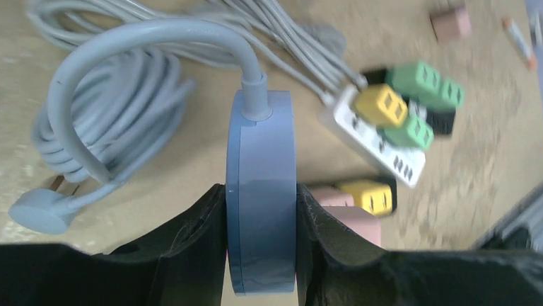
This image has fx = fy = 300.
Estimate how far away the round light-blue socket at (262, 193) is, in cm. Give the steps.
True size ≈ 2.7 cm
Edges: (226, 193), (295, 193)
Size in pixels = 295 - 226 = 69 px
Depth = focal length · true size / size in pixels = 300 · 2.7 / 69 = 11.7 cm
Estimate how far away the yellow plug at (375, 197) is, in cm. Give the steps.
True size ≈ 5.3 cm
Edges: (345, 182), (393, 206)
Size in pixels = √((393 - 345)² + (206 - 182)²) = 54 px
Depth = focal length · true size / size in pixels = 300 · 5.3 / 54 = 29.4 cm
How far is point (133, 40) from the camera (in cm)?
8.4
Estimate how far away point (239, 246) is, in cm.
11.9
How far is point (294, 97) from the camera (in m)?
0.34
